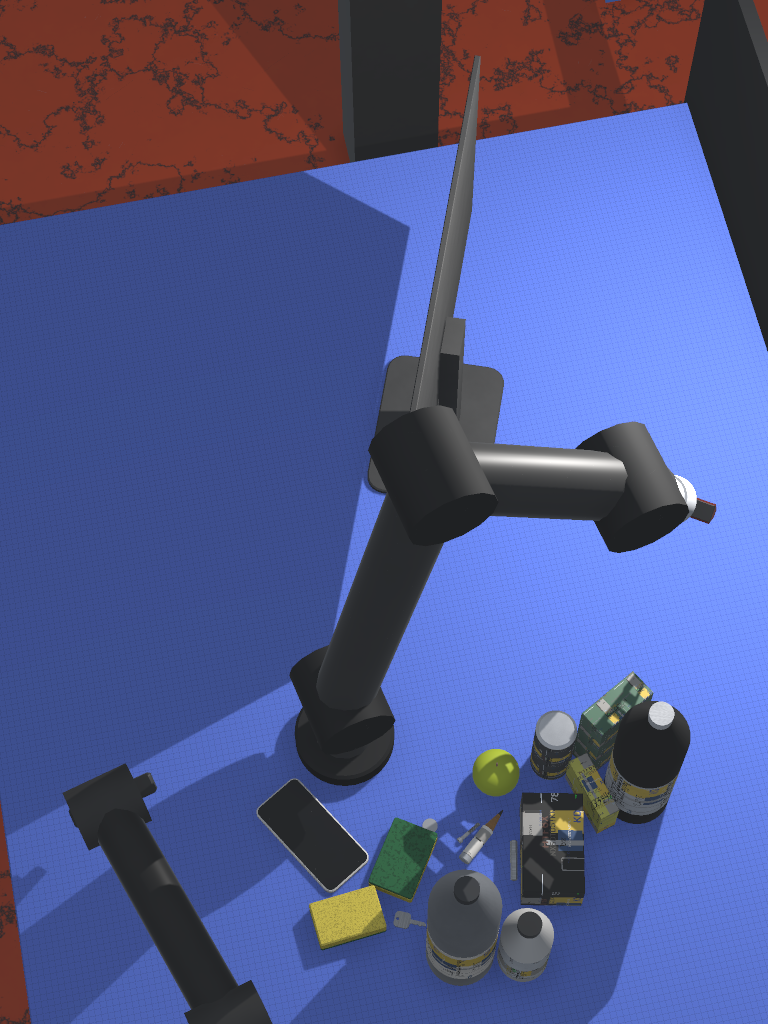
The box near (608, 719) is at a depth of 2.70 meters.
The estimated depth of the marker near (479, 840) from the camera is 2.79 meters.
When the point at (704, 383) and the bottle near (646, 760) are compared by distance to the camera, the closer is the bottle near (646, 760).
